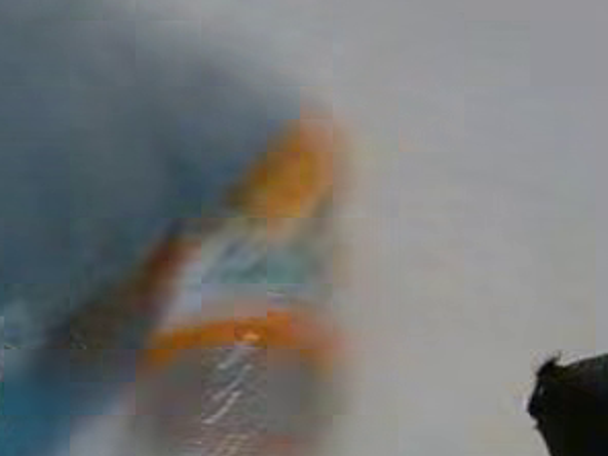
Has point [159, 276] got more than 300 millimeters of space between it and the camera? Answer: No.
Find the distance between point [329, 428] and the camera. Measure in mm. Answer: About 240 millimeters.
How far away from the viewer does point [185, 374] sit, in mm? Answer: About 204 millimeters.
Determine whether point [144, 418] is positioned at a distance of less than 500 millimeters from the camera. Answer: Yes.
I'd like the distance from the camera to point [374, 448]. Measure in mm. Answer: About 238 millimeters.
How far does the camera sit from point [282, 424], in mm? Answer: About 218 millimeters.
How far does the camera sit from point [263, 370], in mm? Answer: About 212 millimeters.
